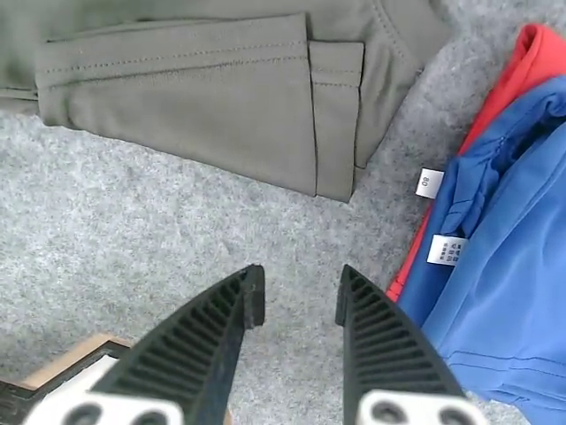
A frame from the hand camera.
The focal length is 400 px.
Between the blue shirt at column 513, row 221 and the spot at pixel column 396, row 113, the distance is 3 in.
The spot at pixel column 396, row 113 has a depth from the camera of 8 in.
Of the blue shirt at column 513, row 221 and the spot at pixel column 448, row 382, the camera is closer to the spot at pixel column 448, row 382.
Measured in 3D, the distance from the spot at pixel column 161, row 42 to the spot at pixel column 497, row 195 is 7 in.
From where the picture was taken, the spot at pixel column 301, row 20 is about 8 in away.
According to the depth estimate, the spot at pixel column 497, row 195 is 7 in from the camera.
